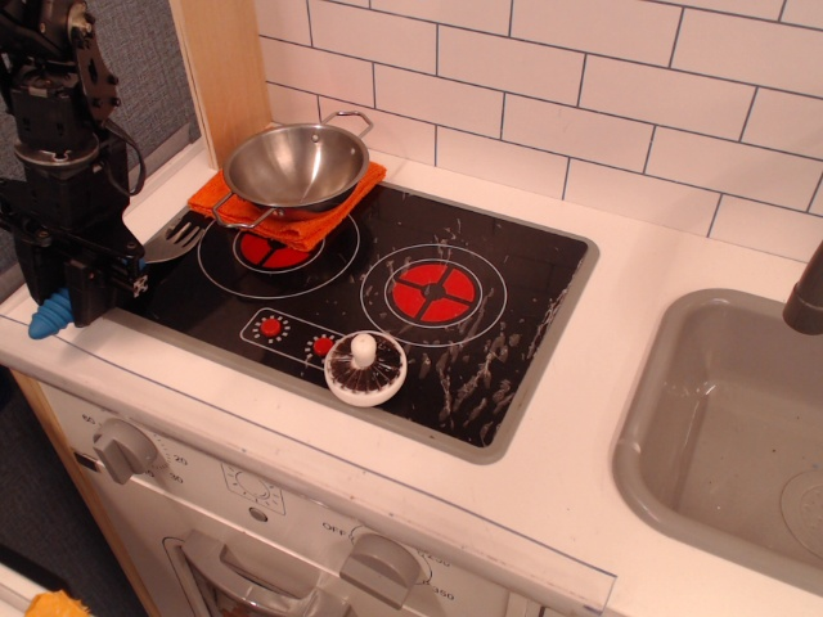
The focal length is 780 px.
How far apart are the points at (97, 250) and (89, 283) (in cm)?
1.9
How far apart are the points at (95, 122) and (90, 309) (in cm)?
10.8
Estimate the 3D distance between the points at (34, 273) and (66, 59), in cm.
14.3
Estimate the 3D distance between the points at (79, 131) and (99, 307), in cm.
11.1
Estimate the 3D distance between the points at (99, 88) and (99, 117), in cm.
1.5
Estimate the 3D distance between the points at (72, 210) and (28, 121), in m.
0.050
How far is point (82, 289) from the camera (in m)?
0.430
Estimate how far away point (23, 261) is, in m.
0.444
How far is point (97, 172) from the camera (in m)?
0.414
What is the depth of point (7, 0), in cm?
28.6
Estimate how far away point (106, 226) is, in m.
0.425
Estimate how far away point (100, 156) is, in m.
0.411
